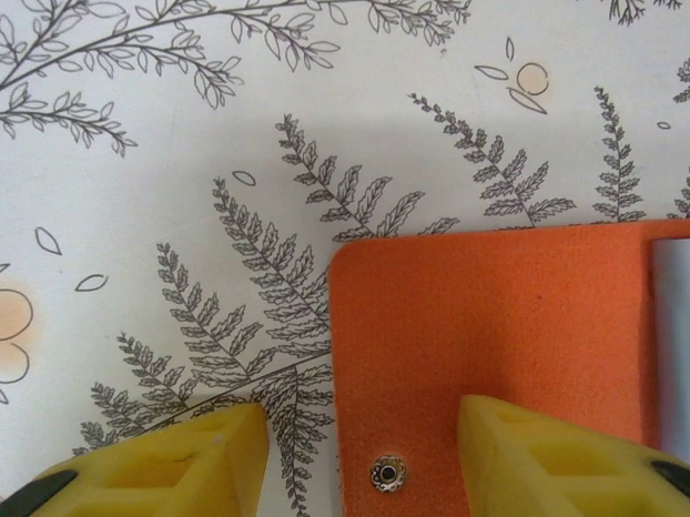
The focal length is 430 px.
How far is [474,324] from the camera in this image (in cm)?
9.6

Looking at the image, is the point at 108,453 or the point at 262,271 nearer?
the point at 108,453

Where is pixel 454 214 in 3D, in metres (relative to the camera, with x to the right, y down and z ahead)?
(0.024, -0.010, 0.096)

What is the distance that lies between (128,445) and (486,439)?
61mm

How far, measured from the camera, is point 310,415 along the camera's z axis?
9.6cm

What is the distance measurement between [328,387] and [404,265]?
0.032 m

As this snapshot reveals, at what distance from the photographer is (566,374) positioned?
3.86 inches

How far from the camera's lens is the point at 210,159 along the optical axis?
0.303 ft

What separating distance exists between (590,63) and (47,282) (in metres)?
0.129

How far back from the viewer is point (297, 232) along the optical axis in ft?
0.309

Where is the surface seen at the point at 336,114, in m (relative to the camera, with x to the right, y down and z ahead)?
(-0.002, -0.031, 0.094)

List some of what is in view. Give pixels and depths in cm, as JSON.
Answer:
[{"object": "snap button", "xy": [387, 473], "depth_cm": 9.6}]

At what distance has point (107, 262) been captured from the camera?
0.301 feet

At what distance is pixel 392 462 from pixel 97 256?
7.8 cm

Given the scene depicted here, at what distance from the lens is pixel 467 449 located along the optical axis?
86 millimetres

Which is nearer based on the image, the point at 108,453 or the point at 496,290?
the point at 108,453

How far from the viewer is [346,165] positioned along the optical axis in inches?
3.72
